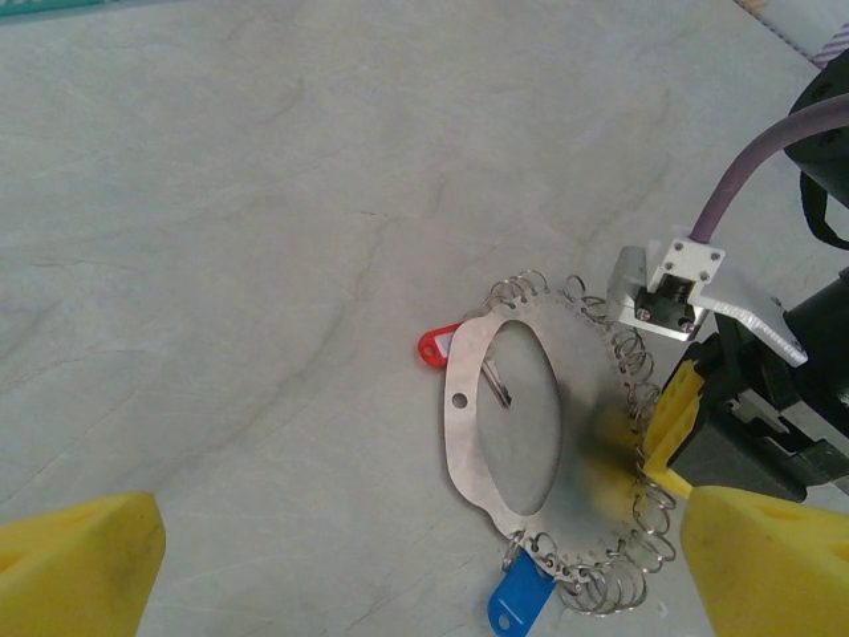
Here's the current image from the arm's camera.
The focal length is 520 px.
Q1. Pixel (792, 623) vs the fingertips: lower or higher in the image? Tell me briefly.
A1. Pixel (792, 623) is lower in the image.

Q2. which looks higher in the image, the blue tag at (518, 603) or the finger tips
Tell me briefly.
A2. The finger tips are higher in the image.

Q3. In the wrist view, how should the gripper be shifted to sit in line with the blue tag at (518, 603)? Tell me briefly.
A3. You'd go 1.9 inches to the right and 6.1 inches down.

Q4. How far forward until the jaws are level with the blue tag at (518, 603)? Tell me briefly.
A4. 3.6 inches or so.

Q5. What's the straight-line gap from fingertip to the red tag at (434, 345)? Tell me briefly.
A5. That's about 8.5 inches.

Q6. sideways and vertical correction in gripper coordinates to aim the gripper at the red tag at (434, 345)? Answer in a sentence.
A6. The gripper should go 0.4 inches to the right and 3.0 inches down.

